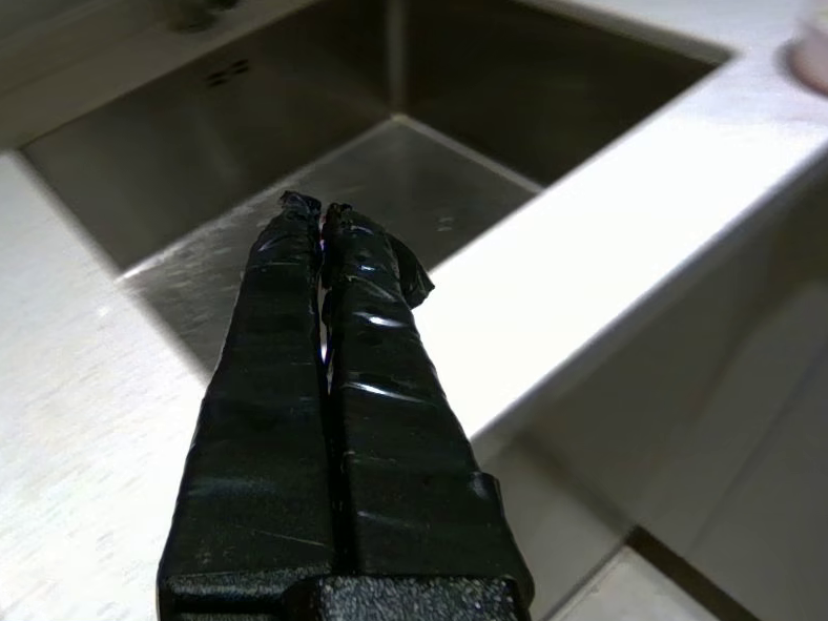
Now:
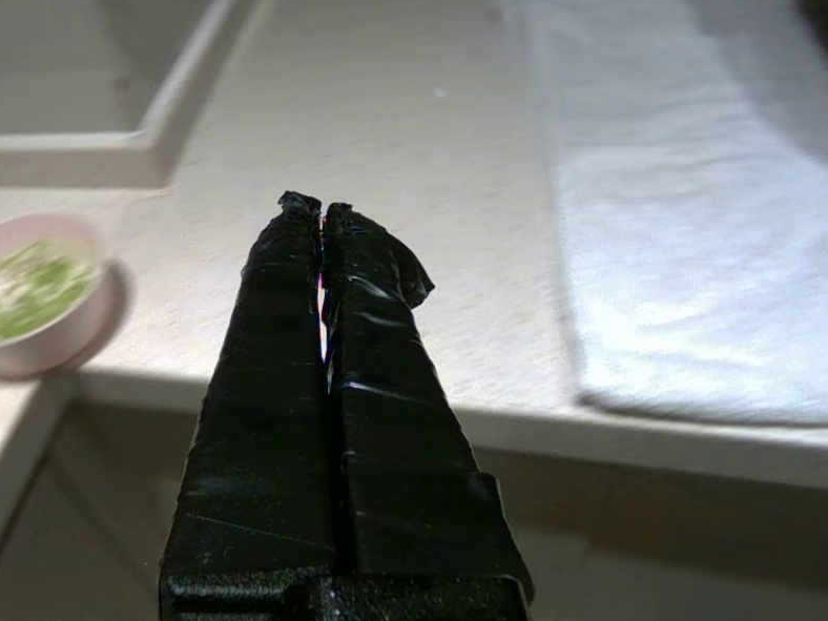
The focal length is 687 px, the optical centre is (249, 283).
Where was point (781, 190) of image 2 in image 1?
out of view
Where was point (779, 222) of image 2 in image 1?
out of view
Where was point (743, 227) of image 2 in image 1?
out of view
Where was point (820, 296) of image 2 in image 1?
out of view
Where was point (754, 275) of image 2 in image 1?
out of view
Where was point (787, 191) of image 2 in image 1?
out of view
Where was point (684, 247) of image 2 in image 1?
out of view
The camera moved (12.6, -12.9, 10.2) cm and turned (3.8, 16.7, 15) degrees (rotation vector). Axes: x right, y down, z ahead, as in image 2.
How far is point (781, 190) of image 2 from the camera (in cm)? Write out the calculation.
In image 1: out of view, so can't triangulate
Depth ≈ 40.2 cm
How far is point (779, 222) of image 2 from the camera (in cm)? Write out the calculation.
In image 1: out of view, so can't triangulate
Depth ≈ 38.6 cm
